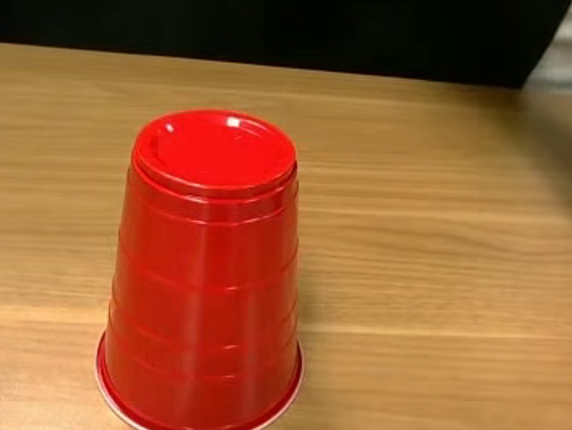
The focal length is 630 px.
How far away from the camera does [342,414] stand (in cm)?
28.2

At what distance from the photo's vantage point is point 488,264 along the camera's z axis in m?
0.39

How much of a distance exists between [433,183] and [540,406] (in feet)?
0.65

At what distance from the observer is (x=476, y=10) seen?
0.63 m

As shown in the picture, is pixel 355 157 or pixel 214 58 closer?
pixel 355 157

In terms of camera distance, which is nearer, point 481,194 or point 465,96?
point 481,194

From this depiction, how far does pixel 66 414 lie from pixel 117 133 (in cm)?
24.9

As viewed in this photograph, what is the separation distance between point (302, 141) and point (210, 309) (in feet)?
0.91

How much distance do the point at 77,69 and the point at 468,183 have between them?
352mm

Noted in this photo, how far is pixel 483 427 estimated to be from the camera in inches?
11.24

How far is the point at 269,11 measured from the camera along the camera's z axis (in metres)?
0.65

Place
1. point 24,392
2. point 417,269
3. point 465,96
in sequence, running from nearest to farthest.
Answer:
1. point 24,392
2. point 417,269
3. point 465,96

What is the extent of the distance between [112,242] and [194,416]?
138 mm

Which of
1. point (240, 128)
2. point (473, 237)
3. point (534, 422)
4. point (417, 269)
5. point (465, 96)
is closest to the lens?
point (240, 128)

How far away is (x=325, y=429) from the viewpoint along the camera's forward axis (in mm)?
275

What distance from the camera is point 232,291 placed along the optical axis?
23.2cm

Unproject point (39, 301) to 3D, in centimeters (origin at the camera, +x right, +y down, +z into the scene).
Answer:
(-12.4, 4.3, 31.5)

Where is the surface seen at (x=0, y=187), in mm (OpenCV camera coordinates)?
(-179, -17, 389)

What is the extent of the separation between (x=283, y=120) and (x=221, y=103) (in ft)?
0.19

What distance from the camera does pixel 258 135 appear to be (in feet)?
0.81

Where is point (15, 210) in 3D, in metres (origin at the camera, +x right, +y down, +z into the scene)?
(-0.162, -0.003, 0.373)

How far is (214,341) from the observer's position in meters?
0.24

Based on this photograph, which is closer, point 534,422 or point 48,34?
point 534,422
